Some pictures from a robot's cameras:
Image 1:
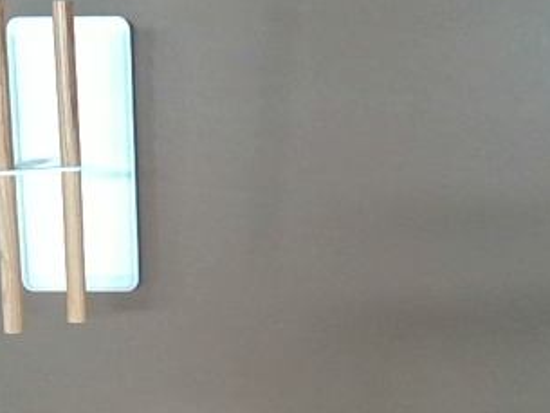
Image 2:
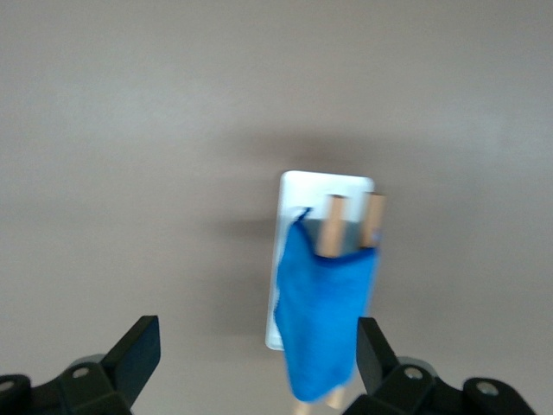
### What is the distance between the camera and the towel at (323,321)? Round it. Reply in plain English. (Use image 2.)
The towel at (323,321) sits about 12 inches away.

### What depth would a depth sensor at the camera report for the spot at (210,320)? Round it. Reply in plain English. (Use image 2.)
It's 18 inches away.

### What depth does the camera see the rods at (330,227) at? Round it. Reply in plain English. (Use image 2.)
Around 11 inches.

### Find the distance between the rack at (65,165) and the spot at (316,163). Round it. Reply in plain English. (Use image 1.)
Somewhere around 9 inches.

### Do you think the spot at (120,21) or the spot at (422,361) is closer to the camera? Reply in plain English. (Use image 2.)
The spot at (120,21) is closer to the camera.

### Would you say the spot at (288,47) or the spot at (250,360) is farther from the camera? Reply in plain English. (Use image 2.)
The farther one is the spot at (250,360).

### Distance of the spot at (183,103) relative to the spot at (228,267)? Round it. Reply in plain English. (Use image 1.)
approx 6 inches

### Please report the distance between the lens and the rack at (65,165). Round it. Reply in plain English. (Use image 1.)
Approximately 20 inches.

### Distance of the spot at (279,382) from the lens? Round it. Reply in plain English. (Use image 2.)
19 inches or so.

